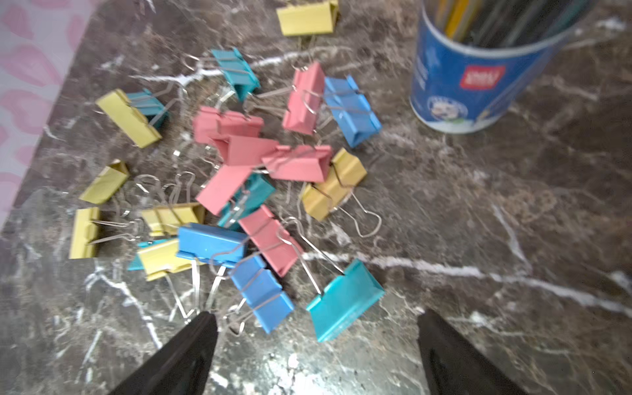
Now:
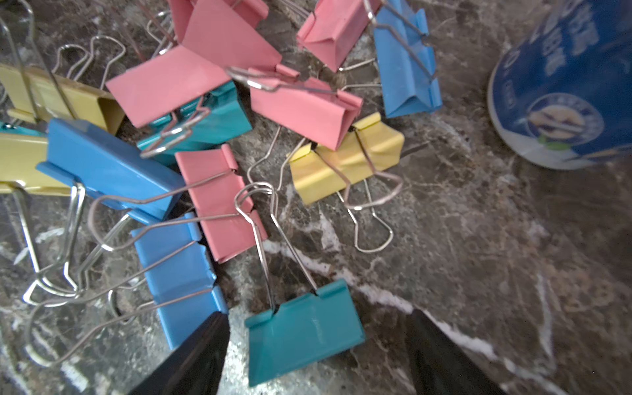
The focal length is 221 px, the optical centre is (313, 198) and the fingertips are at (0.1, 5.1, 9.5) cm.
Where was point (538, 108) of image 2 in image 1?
[432, 106]
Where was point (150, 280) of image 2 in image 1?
[246, 296]
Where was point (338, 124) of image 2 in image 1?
[319, 168]
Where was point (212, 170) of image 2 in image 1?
[260, 222]
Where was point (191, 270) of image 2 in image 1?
[266, 285]
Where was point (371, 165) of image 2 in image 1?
[341, 184]
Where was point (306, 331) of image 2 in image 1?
[343, 298]
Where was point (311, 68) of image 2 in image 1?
[298, 138]
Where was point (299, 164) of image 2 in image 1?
[306, 199]
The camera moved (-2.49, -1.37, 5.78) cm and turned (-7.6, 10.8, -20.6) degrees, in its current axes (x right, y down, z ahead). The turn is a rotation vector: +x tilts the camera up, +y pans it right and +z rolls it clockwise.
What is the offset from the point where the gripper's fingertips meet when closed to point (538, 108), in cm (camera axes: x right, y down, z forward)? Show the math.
In image 1: (432, 106)
Lens distortion: small
Without the rotation = (432, 106) rotated by (7.6, -10.8, 20.6) degrees = (416, 120)
Shift in x = 416 - 538 = -122 px
Pixels from centre = 416 - 313 = 103 px
Depth = (focal length * move right - pixels from centre * move ahead) / shift = (221 * (-2.49) - 103 * 5.78) / (-122) = (-550.29 - 595.34) / (-122) = -1145.63 / (-122) = 9.4 cm
Right of the camera ≈ 9.6 cm
Down from the camera ≈ -3.5 cm
From the fingertips = (right, down, depth) - fingertips = (9.6, -3.5, 9.4) - (0.1, 5.1, 9.5) = (9.5, -8.6, -0.1) cm
Would the fingertips close on that exact spot? no
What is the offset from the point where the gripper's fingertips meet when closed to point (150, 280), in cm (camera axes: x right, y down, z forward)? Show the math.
In image 1: (246, 296)
Lens distortion: small, but non-square pixels can throw off triangulation
Estimated depth ≈ 10.2 cm
Right of the camera ≈ -7.5 cm
Down from the camera ≈ 3.6 cm
From the fingertips = (right, down, depth) - fingertips = (-7.5, 3.6, 10.2) - (0.1, 5.1, 9.5) = (-7.6, -1.5, 0.7) cm
Would the fingertips close on that exact spot? no
